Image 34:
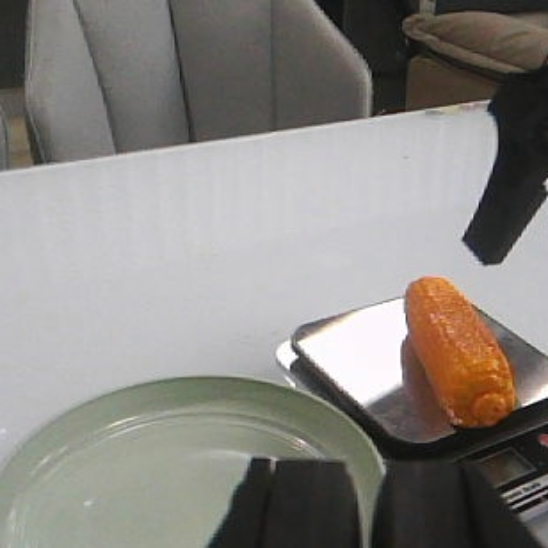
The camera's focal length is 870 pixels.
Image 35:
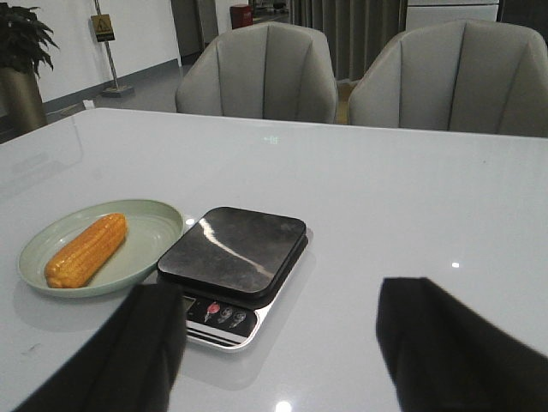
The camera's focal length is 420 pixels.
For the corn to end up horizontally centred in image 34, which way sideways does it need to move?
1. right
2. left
2.
